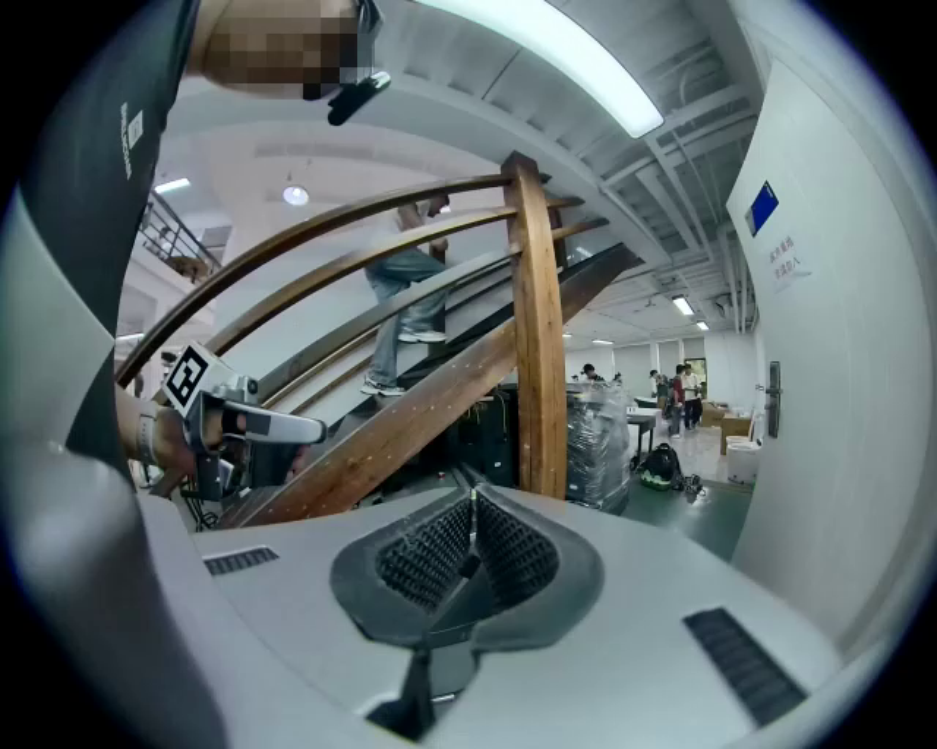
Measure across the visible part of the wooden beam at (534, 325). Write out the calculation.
Physical size ≈ 19.3 cm
Opposite edges: (517, 326), (561, 324)
Apparent size = sqrt((561 - 517)^2 + (326 - 324)^2) = 44 px
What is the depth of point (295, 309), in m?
1.567
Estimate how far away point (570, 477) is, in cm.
134.8
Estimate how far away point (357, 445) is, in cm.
67.5
